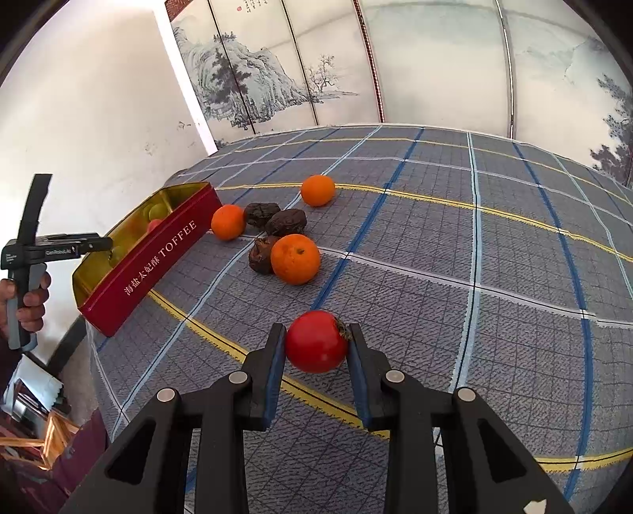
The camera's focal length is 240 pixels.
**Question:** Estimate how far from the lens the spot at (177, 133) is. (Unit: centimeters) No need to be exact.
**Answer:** 146 centimeters

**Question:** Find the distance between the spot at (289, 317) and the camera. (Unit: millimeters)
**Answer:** 166 millimeters

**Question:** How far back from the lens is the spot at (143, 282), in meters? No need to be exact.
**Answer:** 0.23 meters

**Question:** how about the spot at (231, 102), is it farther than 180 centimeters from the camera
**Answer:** no

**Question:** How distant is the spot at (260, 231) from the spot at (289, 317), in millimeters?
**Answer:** 125 millimeters

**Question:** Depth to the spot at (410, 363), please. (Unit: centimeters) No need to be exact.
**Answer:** 12 centimeters

